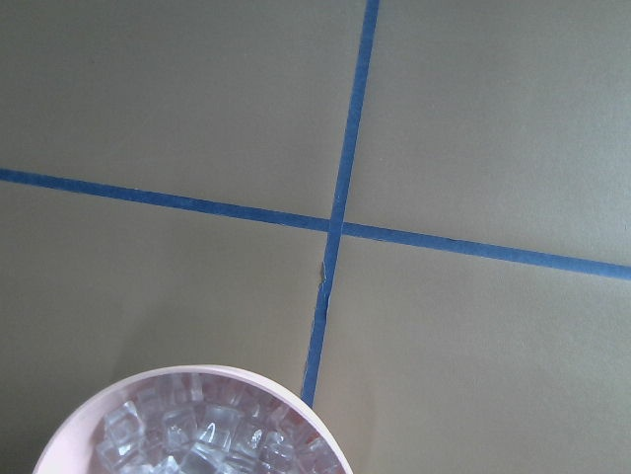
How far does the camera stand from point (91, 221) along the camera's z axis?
14.53 inches

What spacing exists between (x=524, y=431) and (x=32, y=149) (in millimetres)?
448

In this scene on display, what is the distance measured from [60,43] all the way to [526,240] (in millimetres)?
409

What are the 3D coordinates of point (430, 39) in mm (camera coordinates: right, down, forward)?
(90, -155, 360)

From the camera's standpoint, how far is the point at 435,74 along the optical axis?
35.8 cm

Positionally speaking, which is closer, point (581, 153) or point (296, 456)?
point (296, 456)

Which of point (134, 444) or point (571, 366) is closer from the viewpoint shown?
point (134, 444)

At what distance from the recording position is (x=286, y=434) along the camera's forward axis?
30.3 centimetres

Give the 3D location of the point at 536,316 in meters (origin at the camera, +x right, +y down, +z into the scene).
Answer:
(0.167, 0.061, 0.345)

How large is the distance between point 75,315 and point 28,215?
0.299 feet

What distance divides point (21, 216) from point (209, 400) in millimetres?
226

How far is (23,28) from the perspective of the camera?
1.249 ft

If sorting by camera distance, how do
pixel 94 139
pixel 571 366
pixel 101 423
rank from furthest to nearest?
pixel 94 139 > pixel 571 366 > pixel 101 423

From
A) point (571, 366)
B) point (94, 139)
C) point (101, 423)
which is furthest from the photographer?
point (94, 139)

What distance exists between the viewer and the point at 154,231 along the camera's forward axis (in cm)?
36.6

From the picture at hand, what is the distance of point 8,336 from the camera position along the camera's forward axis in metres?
0.368

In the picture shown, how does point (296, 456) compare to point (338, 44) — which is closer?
point (296, 456)

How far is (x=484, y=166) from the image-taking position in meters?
0.352

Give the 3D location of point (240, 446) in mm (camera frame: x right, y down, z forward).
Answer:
(-50, 138, 299)

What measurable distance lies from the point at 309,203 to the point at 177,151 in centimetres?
11.4

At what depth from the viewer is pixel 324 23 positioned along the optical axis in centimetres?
36.5

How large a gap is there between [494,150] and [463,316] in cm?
13.0

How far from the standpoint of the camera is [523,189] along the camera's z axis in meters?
0.350
